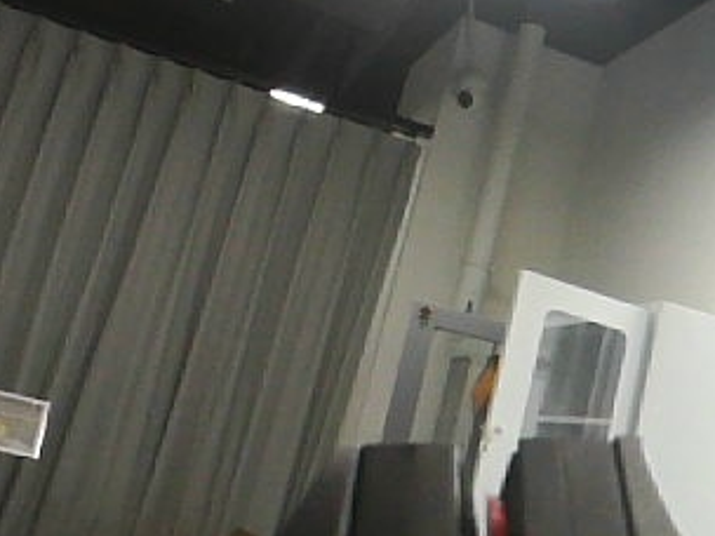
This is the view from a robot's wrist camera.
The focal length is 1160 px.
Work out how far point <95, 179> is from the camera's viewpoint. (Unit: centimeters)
444.5

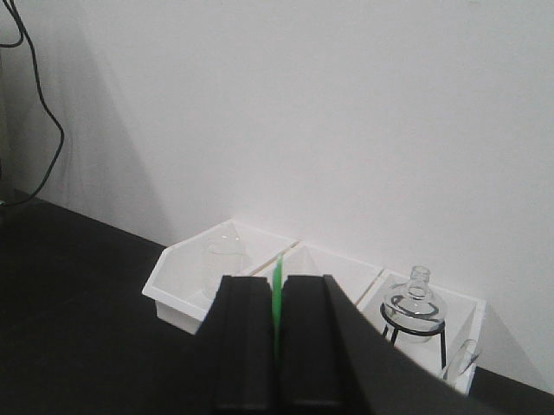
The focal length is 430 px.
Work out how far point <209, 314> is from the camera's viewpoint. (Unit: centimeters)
10.1

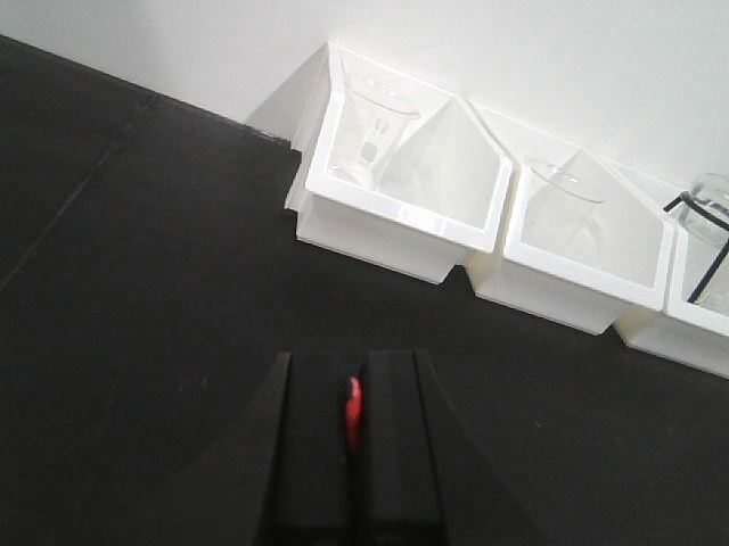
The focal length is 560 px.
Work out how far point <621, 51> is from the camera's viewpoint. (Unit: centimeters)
58.9

